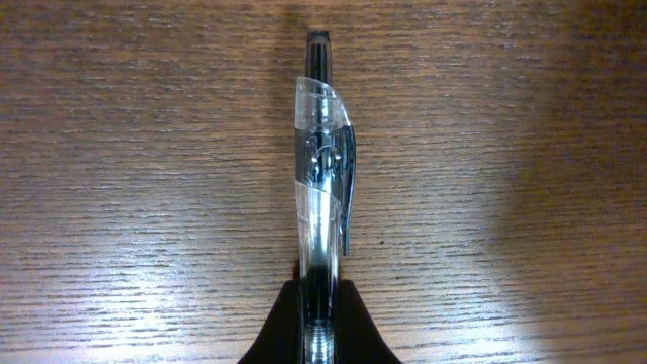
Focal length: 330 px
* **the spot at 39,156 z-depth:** 8.3cm
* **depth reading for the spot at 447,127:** 8.2cm
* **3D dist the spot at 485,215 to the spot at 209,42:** 8.3cm
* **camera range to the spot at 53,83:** 7.7cm
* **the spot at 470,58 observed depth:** 7.7cm
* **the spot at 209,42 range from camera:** 7.4cm
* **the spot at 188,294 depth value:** 9.7cm
